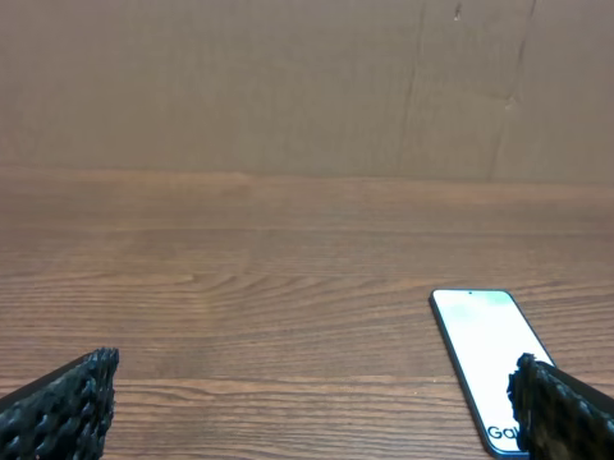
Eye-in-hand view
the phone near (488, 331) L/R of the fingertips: right
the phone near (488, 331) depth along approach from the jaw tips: 20cm
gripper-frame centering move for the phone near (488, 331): 14cm to the right, 15cm down
